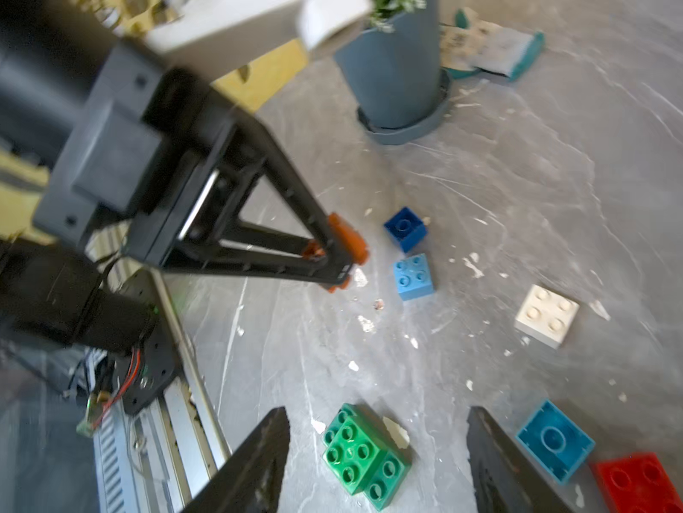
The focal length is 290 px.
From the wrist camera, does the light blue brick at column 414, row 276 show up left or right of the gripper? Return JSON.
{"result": "right"}

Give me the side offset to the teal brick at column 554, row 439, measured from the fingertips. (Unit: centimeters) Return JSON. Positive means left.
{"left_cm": -11.2}

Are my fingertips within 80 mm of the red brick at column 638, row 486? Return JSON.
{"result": false}

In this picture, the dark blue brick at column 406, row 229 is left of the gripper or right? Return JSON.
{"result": "right"}

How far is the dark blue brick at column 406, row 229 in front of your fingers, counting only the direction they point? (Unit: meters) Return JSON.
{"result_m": 0.202}

